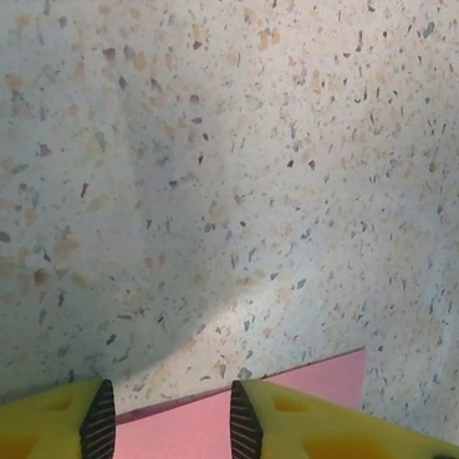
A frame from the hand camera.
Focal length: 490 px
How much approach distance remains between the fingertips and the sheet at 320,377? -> roughly 38 millimetres
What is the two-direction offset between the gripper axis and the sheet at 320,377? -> right 43 millimetres; down 30 millimetres
